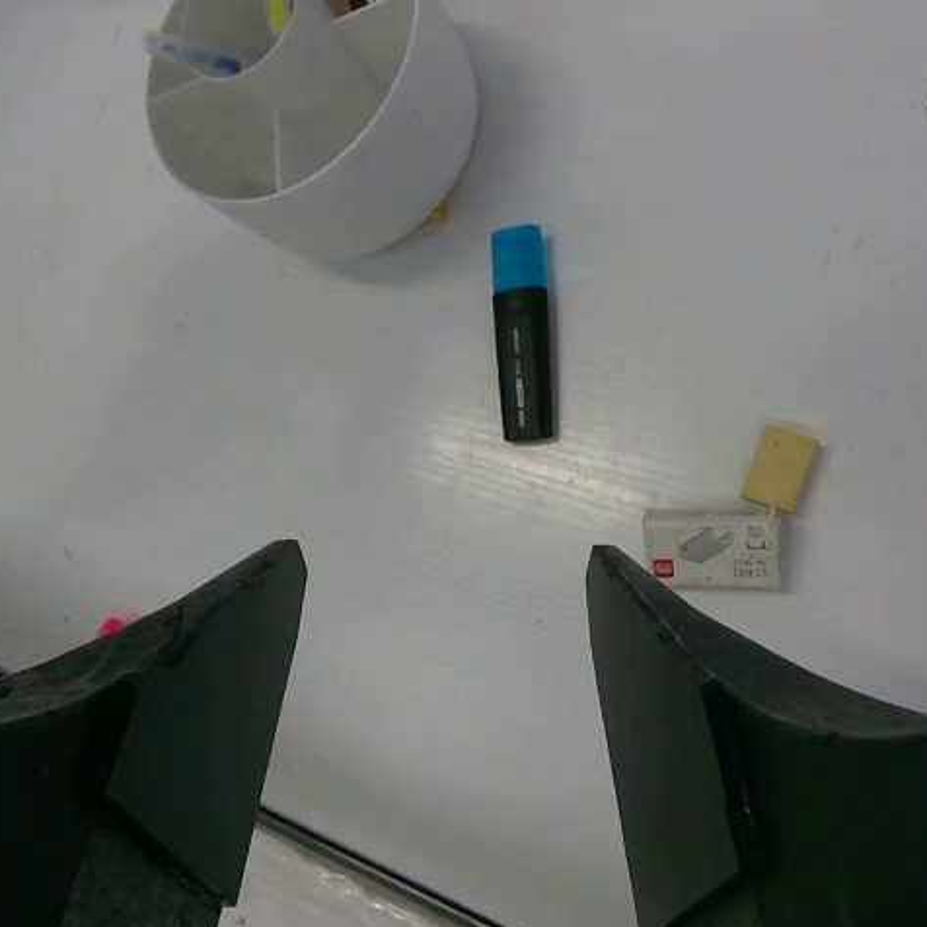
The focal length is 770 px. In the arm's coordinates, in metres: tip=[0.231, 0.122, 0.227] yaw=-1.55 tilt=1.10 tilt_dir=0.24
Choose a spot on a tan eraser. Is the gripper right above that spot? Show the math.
Tan eraser: at (785, 456)
Spot straight below the gripper: (648, 584)
Offset right in the image ≈ 0.061 m
Offset up in the image ≈ 0.051 m
Image right, in the arm's axes = (cos(yaw), sin(yaw)) = (cos(-1.55), sin(-1.55)) = (0.021, -1.000)
Image up, in the arm's axes = (-sin(yaw), cos(yaw)) = (1.000, 0.021)
Move = offset right × image right + offset up × image up = 0.061 × (0.021, -1.000) + 0.051 × (1.000, 0.021) = (0.052, -0.060) m
Goal = tip + move = (0.231, 0.122) + (0.052, -0.060) = (0.283, 0.062) m
Length of the move = √(0.052² + (-0.060)²) = 0.079 m
Lined up (within 0.02 m)? 0.079 ≥ 0.02, so no
